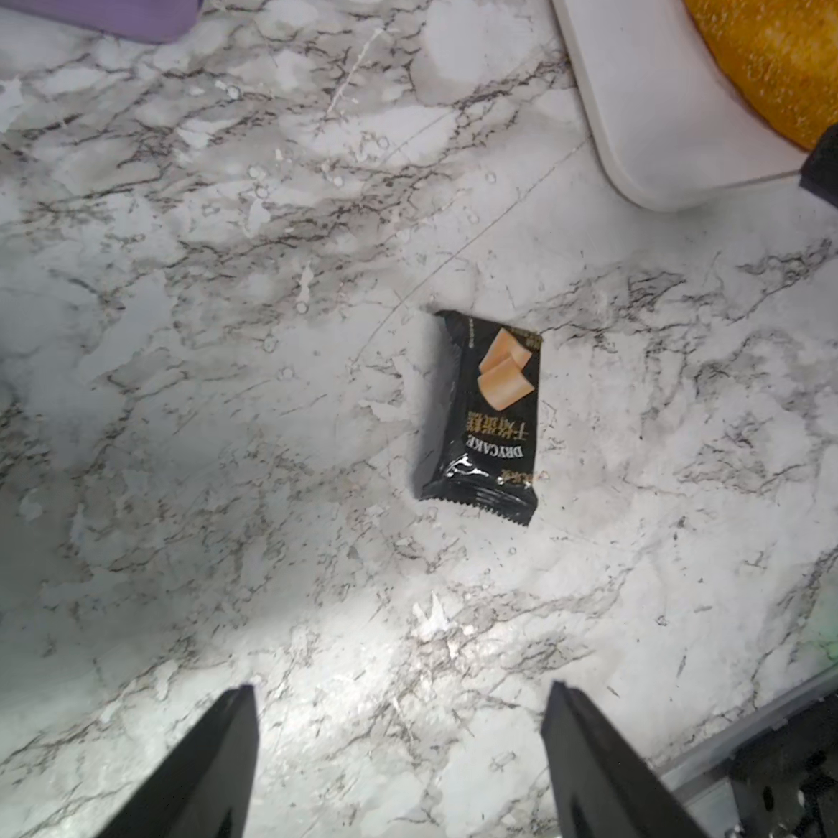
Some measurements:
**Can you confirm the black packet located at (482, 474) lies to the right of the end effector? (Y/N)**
Y

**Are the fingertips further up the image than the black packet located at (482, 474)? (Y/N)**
N

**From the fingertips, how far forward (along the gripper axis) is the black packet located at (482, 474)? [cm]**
10.4 centimetres

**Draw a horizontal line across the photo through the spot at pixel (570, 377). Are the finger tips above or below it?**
below

